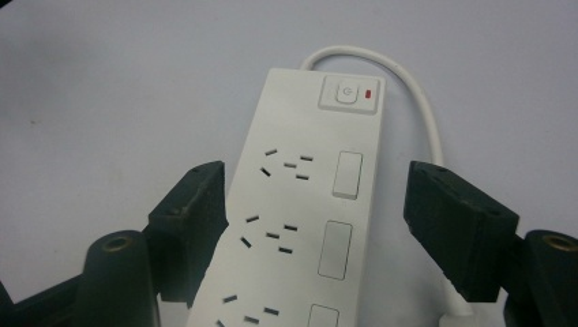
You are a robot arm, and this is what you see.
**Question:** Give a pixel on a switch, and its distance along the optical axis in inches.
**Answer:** (x=348, y=94), 7.7 inches

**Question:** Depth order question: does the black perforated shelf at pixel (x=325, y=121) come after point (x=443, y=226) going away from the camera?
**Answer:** I don't see any black perforated shelf in this image.

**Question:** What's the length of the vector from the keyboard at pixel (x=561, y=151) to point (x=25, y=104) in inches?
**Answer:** The camera can't see the keyboard from here.

